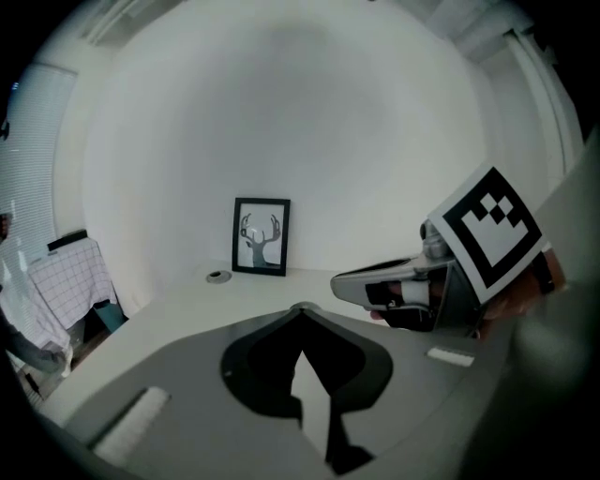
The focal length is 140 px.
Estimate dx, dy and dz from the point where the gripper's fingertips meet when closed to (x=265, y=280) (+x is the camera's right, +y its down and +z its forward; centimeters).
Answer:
(-9.5, 4.9, 23.6)

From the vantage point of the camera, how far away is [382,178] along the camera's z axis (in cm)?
34.4

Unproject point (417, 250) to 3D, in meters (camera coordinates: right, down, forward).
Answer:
(0.388, 0.034, 0.389)

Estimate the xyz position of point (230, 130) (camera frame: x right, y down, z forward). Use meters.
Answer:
(-0.203, -0.320, 0.326)

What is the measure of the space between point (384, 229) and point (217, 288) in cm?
46.8

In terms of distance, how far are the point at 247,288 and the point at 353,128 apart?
49.5cm

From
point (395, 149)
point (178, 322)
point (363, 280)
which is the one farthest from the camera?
point (395, 149)

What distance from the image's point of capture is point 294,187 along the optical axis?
36.2 cm

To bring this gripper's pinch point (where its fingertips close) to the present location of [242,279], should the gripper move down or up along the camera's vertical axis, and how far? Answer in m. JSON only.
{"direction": "down", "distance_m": 0.047}

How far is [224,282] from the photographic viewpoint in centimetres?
31.4

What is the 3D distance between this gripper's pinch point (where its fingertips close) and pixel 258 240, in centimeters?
29.0

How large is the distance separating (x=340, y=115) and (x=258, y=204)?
1.109 feet

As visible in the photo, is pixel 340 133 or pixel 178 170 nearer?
pixel 340 133

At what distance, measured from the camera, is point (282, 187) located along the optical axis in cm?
36.3

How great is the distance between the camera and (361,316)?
24.4cm

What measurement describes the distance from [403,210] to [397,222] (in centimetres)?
4.1

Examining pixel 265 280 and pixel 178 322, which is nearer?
pixel 178 322

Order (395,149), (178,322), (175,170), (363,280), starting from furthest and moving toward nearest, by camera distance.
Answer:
1. (175,170)
2. (395,149)
3. (178,322)
4. (363,280)

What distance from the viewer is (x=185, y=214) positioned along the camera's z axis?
1.276 feet

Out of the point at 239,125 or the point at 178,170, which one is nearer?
the point at 239,125

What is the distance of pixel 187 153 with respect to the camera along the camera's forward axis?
1.123 ft

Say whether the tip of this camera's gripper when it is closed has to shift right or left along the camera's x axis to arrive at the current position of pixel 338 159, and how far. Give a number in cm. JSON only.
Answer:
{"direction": "right", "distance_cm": 9.5}

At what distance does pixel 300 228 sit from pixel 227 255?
239mm

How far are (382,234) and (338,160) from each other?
0.245m

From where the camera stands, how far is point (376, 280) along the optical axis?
109 millimetres

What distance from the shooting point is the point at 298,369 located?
0.483 feet

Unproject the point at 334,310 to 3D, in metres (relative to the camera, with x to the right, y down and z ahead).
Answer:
(0.068, 0.140, 0.260)
